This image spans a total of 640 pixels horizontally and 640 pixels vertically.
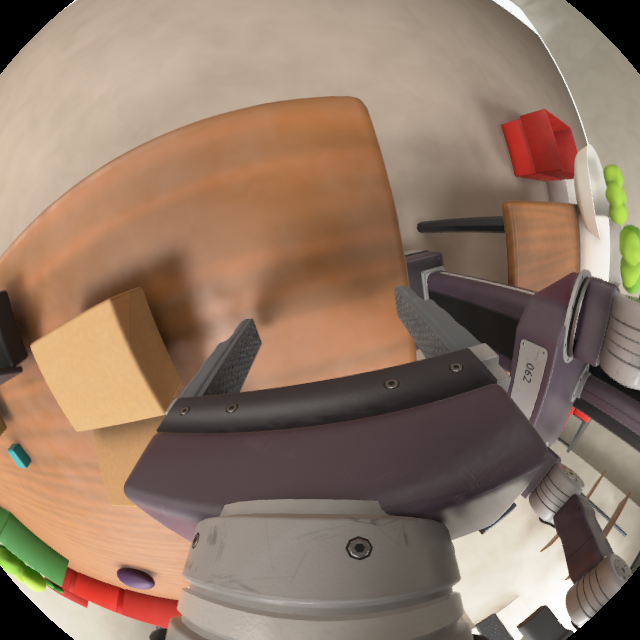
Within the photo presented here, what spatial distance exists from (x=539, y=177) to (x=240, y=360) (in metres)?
2.204

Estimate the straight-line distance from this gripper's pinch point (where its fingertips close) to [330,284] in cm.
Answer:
4.6

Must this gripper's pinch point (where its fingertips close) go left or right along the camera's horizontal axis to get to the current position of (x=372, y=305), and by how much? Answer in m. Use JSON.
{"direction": "right", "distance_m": 0.048}

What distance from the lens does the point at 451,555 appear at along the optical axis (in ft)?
0.085

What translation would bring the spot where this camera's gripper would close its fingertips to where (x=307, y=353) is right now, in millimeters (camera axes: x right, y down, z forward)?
(-16, 35, 49)

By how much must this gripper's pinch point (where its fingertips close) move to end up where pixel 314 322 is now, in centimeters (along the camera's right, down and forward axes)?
(-0.9, 0.5, 4.2)

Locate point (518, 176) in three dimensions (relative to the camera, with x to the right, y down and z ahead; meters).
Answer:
(1.423, -1.028, 1.108)

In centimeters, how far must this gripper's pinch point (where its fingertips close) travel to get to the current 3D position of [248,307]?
7.2

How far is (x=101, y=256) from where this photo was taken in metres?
0.160

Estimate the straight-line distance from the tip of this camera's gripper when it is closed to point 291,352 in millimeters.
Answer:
64

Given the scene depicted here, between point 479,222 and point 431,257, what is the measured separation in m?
0.246

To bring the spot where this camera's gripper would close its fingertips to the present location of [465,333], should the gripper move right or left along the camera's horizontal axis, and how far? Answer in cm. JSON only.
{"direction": "right", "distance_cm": 6.2}

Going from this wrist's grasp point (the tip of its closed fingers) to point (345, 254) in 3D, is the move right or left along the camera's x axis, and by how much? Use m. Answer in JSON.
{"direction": "right", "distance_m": 0.019}

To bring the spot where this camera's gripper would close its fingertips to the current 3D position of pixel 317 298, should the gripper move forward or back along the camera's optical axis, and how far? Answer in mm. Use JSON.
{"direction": "forward", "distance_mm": 36}

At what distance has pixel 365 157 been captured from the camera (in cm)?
19.2

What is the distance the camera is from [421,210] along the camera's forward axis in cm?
106.5

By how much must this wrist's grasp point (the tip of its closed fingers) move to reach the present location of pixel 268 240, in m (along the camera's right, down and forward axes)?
(-0.048, -0.066, 0.011)

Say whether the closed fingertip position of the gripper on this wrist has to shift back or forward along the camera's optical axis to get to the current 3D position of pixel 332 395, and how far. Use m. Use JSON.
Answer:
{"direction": "back", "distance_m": 0.117}

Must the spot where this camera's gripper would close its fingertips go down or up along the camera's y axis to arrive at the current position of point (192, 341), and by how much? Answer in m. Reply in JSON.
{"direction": "down", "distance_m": 0.022}

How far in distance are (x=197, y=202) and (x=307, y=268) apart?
11.5 cm
